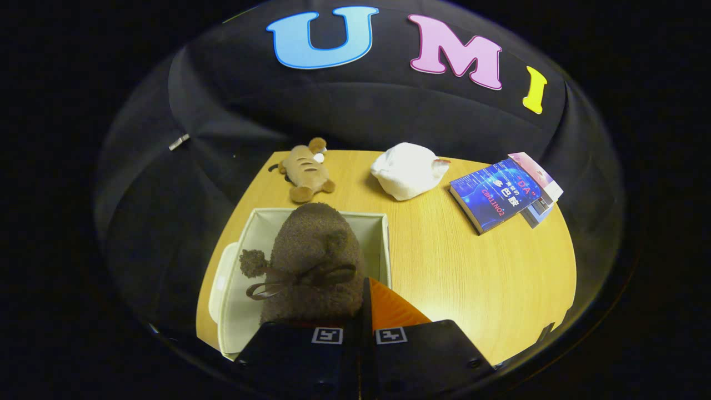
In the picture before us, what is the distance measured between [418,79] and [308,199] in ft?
1.713

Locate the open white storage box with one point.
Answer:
[383, 245]

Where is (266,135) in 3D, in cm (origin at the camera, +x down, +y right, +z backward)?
(-32.9, -37.7, -61.2)

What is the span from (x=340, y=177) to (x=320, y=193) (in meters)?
0.084

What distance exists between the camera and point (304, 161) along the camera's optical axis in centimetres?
47.2

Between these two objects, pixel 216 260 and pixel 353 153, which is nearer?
pixel 216 260

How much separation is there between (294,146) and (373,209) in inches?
18.54

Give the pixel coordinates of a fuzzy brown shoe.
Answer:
(316, 250)

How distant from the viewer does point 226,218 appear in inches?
28.51

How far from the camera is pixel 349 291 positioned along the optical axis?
10.7 centimetres

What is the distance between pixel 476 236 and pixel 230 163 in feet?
3.218

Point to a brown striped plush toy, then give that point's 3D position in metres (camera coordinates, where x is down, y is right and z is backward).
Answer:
(305,169), at (-0.114, -0.144, -0.453)

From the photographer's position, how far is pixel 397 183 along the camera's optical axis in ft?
1.272

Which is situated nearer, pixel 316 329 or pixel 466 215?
pixel 316 329

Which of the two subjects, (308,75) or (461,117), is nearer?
(308,75)

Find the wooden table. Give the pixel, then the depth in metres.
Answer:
(472, 267), 0.321 metres

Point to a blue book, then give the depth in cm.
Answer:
[497, 195], 37.2 cm

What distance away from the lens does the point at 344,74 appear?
1.323ft

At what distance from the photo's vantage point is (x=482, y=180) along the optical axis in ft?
1.348

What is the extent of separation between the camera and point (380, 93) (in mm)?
456

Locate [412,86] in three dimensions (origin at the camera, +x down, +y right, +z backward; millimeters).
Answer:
(-423, 160, -425)

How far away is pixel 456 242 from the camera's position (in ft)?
1.198
